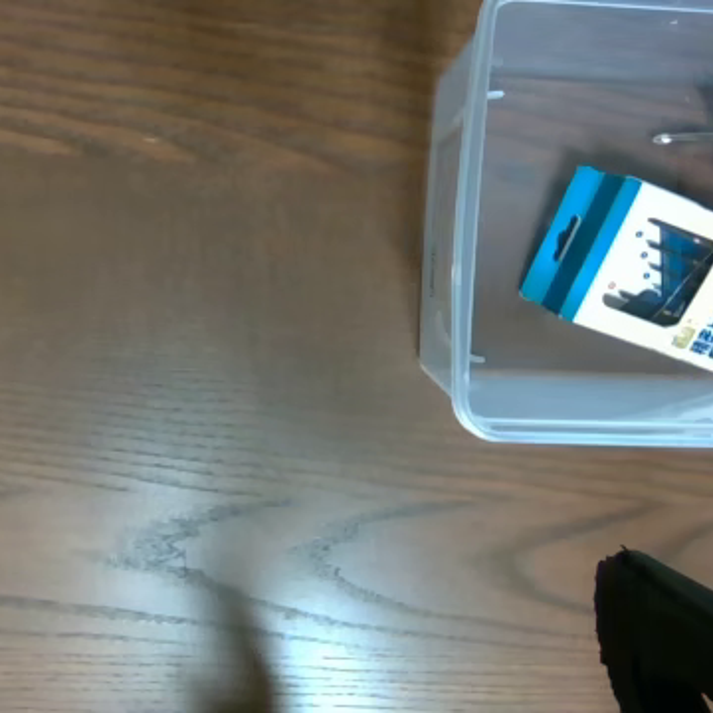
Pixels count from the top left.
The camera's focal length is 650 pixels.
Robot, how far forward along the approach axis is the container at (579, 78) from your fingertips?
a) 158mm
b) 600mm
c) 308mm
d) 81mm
c
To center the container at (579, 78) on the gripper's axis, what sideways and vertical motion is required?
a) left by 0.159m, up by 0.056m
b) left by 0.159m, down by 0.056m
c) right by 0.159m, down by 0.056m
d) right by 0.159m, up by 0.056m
d
